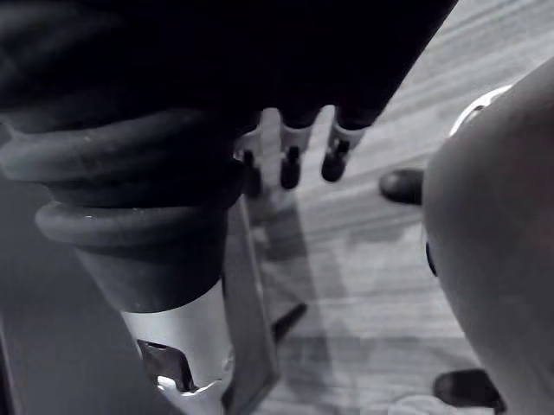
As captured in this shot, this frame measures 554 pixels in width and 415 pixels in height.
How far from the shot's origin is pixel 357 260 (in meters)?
0.59

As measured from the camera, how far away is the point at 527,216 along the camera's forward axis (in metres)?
0.12

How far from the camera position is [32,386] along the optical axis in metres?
0.20

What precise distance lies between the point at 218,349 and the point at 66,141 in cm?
6.7

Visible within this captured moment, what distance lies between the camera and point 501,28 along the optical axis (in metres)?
0.43

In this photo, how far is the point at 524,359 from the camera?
120 mm

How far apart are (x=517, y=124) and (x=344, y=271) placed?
1.668 feet

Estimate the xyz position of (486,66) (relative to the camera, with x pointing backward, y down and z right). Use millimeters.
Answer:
(-451, -266, 375)

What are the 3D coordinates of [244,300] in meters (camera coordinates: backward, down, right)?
(-0.420, 0.133, -0.043)

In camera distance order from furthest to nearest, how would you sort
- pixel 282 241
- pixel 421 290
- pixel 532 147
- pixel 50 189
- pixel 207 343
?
1. pixel 282 241
2. pixel 421 290
3. pixel 532 147
4. pixel 207 343
5. pixel 50 189

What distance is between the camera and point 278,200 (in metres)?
0.66

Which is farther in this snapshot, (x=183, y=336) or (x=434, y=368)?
(x=434, y=368)

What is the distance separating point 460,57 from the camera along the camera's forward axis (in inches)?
18.38

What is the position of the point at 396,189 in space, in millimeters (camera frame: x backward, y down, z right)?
(-523, -57, 251)

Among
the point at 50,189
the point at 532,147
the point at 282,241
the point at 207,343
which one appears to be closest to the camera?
the point at 50,189

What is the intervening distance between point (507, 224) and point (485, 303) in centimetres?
4.4

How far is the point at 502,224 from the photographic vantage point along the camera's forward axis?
4.99 inches

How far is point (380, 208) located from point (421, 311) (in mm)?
226

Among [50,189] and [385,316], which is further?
[385,316]

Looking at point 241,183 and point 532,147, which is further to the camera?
point 532,147

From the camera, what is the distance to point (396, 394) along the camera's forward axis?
1.900 ft

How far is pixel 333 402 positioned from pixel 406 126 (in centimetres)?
66.3

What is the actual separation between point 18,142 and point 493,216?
0.18m
